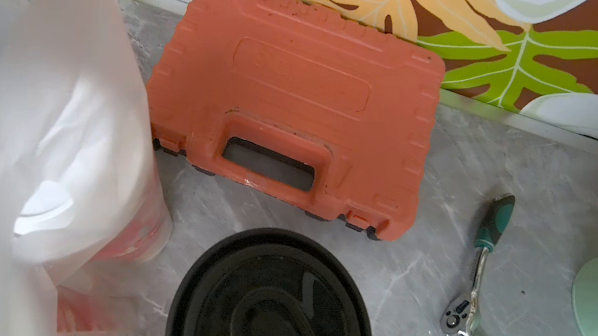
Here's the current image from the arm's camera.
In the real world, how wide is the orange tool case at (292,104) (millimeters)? The orange tool case at (292,104) measures 260 mm across.
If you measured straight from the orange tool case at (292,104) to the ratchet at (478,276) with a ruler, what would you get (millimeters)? The estimated distance from the ratchet at (478,276) to the orange tool case at (292,104) is 227 mm.
